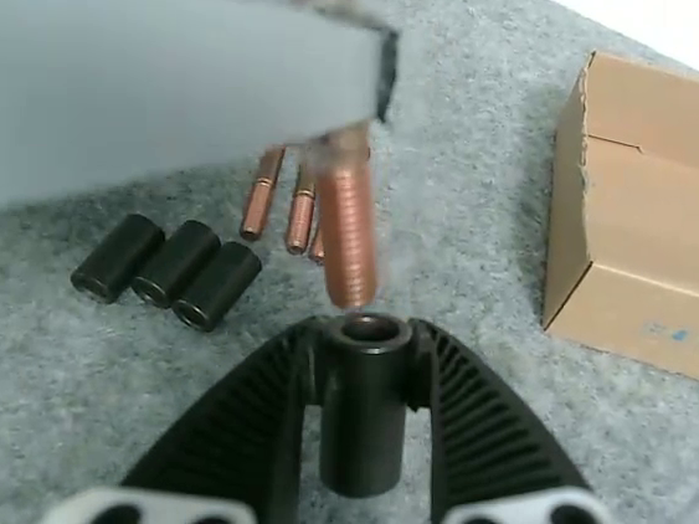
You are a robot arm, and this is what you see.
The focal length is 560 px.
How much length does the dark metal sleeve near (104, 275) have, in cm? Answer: 3.5
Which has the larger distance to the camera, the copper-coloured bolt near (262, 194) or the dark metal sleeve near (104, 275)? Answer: copper-coloured bolt
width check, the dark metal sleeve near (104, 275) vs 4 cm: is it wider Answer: nope
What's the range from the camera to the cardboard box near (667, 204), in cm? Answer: 30.4
